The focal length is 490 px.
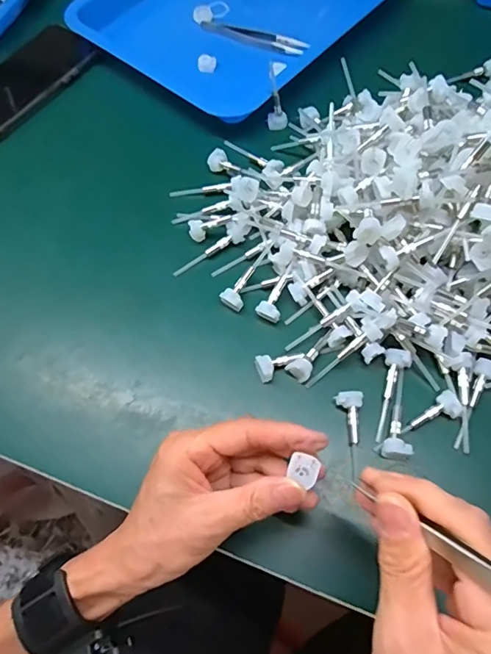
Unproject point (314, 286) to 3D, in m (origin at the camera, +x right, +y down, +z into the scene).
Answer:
(0.054, -0.032, 0.379)

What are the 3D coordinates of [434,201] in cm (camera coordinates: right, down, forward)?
(12.9, -8.6, 33.4)

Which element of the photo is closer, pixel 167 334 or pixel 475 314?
pixel 475 314

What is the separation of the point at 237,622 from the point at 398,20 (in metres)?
0.65

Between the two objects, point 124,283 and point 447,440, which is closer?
point 447,440

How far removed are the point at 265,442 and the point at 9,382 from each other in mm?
217

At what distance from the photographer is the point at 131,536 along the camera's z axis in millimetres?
270

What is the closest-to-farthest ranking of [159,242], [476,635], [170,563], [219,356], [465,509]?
[476,635] → [465,509] → [170,563] → [219,356] → [159,242]

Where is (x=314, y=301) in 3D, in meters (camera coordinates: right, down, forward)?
(0.054, -0.020, 0.377)

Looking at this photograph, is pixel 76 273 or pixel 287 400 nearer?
pixel 287 400

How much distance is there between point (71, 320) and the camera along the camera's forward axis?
391 mm

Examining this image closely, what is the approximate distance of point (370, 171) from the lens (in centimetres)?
35.6

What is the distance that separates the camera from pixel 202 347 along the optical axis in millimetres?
377

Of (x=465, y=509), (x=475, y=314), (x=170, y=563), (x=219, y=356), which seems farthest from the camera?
(x=219, y=356)

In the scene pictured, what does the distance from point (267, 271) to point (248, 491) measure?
0.620 ft

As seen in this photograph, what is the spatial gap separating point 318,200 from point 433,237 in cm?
9.1

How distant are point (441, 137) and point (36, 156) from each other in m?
0.36

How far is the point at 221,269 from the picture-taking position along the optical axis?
1.325ft

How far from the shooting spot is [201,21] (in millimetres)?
532

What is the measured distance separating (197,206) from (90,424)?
207mm

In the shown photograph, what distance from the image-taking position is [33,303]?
0.40 metres

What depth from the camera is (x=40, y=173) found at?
462 millimetres

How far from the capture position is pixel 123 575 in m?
0.27
